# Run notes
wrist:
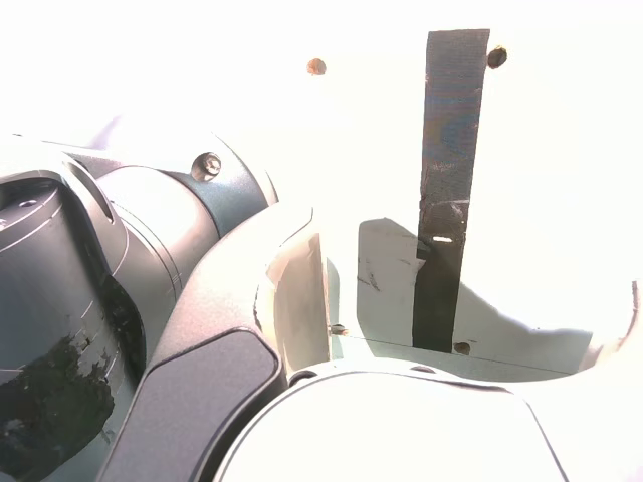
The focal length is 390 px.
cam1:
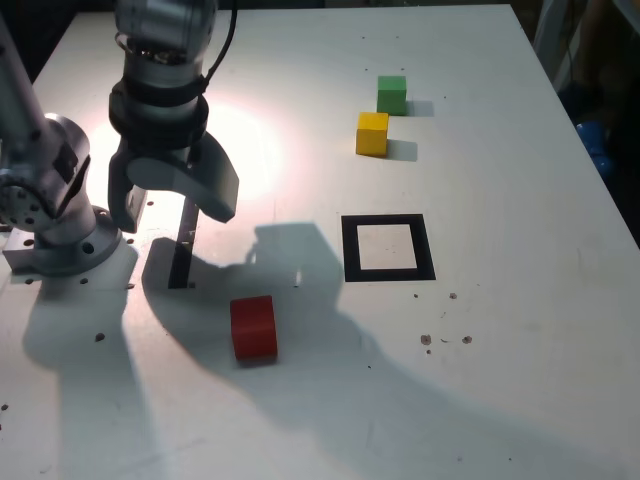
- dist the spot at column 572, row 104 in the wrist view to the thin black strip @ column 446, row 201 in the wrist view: 2.1 inches
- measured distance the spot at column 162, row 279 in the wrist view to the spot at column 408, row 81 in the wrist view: 4.6 inches
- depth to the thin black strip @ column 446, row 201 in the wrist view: 6.4 inches
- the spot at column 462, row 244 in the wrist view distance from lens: 6.7 inches
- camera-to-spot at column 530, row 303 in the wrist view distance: 6.9 inches
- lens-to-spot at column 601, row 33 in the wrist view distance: 4.7 inches
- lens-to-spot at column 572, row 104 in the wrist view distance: 5.2 inches
